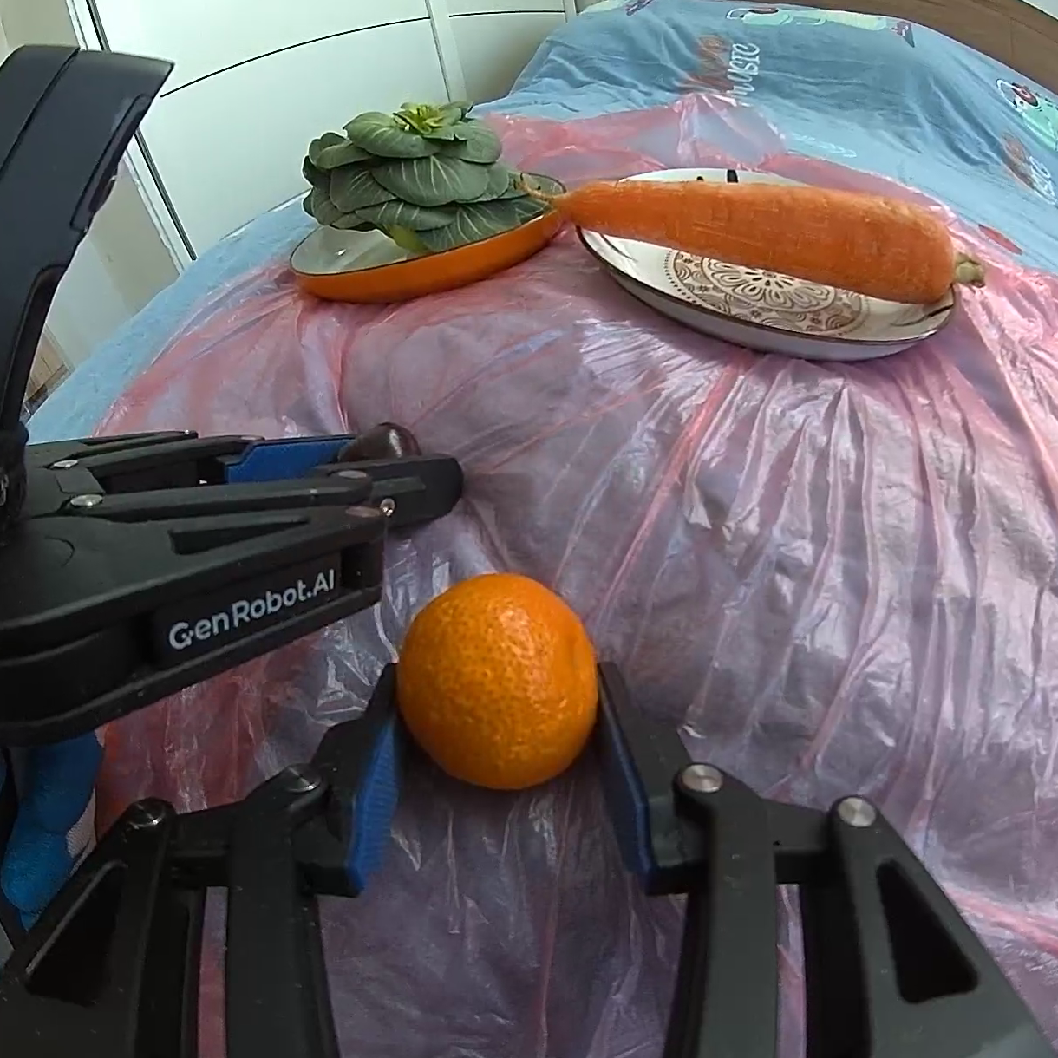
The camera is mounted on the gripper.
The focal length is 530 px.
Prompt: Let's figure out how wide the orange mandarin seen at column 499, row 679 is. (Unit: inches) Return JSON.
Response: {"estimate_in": 1.6}

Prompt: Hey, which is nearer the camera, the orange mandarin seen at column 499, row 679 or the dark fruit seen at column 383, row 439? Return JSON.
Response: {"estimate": "orange mandarin"}

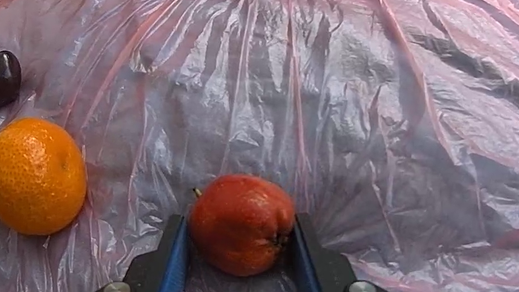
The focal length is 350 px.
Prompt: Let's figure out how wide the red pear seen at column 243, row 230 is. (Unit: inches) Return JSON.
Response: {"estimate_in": 1.2}

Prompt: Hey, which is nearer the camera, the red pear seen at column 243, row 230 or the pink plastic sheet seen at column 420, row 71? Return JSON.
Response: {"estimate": "red pear"}

